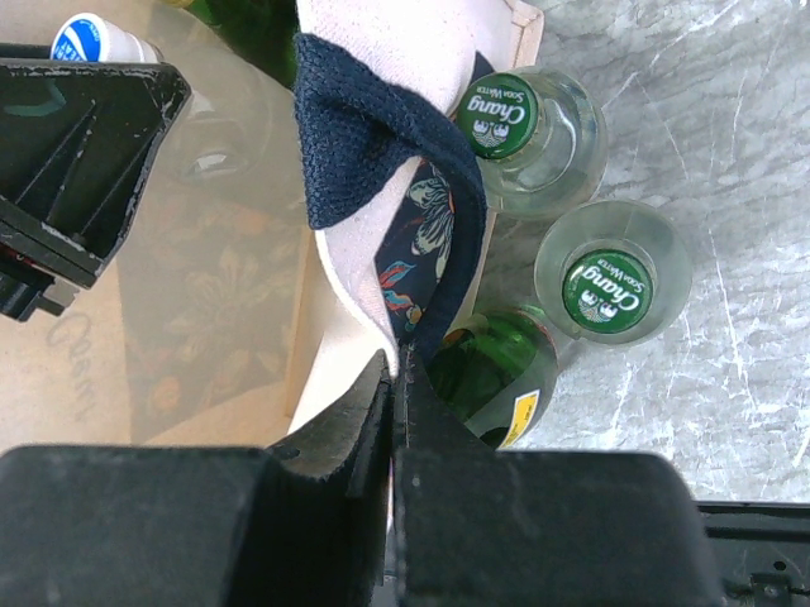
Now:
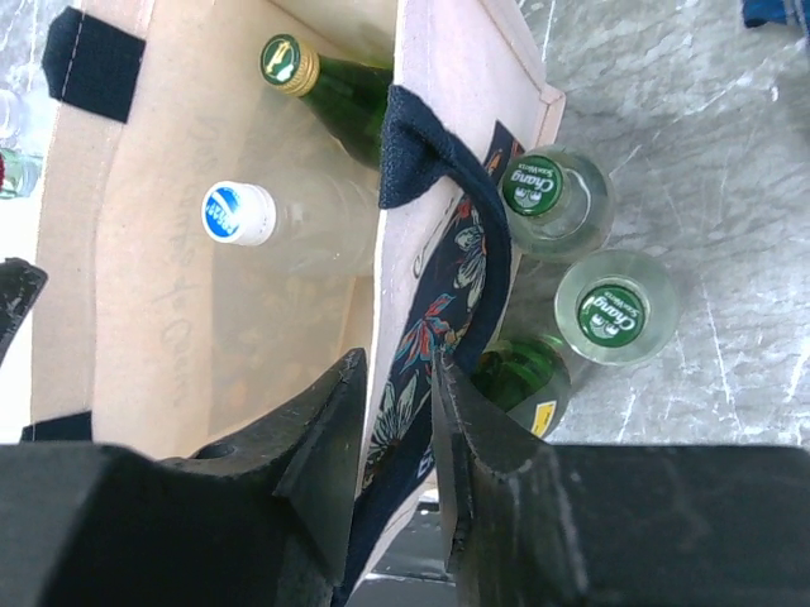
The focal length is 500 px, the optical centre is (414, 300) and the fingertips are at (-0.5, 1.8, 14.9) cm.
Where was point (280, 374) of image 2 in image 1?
[222, 365]
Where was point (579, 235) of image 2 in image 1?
[562, 185]
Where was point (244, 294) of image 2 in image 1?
[164, 274]
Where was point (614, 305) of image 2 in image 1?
[611, 278]
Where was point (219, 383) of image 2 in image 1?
[140, 385]
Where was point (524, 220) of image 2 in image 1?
[490, 166]
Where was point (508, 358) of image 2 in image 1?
[482, 337]
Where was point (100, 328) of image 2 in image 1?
out of view
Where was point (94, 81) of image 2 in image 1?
out of view
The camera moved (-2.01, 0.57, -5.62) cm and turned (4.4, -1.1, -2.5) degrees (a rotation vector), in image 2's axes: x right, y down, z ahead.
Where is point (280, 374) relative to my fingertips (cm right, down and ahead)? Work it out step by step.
In image 1: (222, 365)
Lens distortion: small
With the camera's turn undone = (222, 365) rotated by (-4.4, 1.1, 2.5) degrees = (227, 396)
Shift in x = 227 - 280 = -53 px
Pixels from centre = 227 - 414 = -187 px
Depth = (focal length * move right - pixels from centre * move ahead) / shift = (500 * (-2.01) - (-187) * (-5.62)) / (-53) = (-1005 - 1050.94) / (-53) = -2055.94 / (-53) = 38.8 cm
Right of the camera = (x - centre x) * depth / focal length = (280 - 414) * 38.8 / 500 = -10.4 cm
Down from the camera = (y - centre y) * depth / focal length = (374 - 300) * 38.8 / 500 = 5.7 cm
Offset = (right, down, depth) - fingertips = (-10.4, 5.7, 38.8) - (-0.5, 1.8, 14.9) = (-9.9, 3.9, 23.9) cm
Between the fingers? no
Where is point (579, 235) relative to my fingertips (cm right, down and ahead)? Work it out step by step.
In image 1: (562, 185)
Lens distortion: small
With the camera's turn undone = (562, 185) rotated by (-4.4, 1.1, 2.5) degrees = (574, 231)
Shift in x = 574 - 579 = -5 px, too small to triangulate
Depth ~ 26.2 cm
Right of the camera = (x - centre x) * depth / focal length = (579 - 414) * 26.2 / 500 = 8.6 cm
Down from the camera = (y - centre y) * depth / focal length = (235 - 300) * 26.2 / 500 = -3.4 cm
Offset = (right, down, depth) - fingertips = (8.6, -3.4, 26.2) - (-0.5, 1.8, 14.9) = (9.1, -5.2, 11.3) cm
Between the fingers? no
